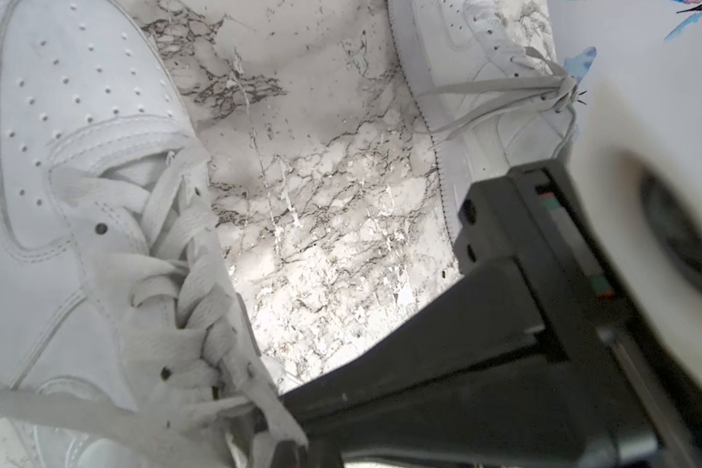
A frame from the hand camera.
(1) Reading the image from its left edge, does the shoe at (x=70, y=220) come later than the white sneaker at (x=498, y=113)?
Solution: no
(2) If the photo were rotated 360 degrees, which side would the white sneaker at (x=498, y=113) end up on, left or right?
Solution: right
